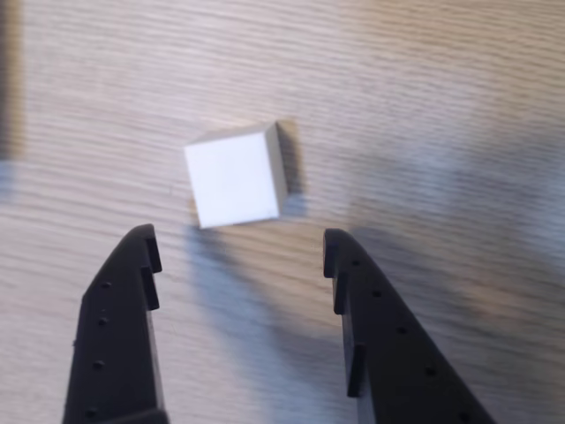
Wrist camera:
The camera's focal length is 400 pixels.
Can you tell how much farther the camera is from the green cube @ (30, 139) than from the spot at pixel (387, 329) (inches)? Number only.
not in the image

